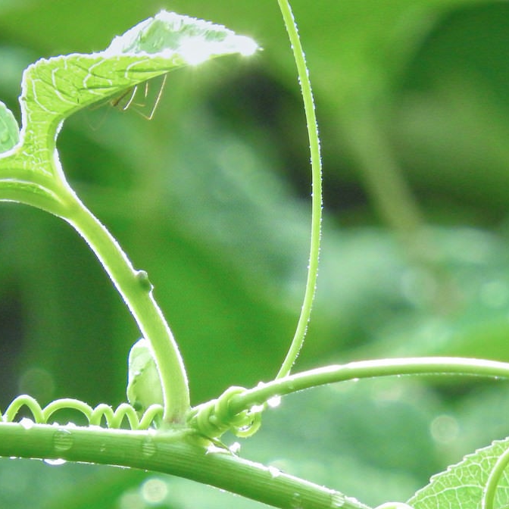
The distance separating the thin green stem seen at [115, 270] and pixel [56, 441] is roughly 3 cm.
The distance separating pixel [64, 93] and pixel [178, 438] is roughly 5 cm.
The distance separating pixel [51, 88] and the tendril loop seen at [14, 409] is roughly 4 cm.
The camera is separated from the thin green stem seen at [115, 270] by 23 cm.
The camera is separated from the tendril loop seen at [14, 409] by 23 cm.
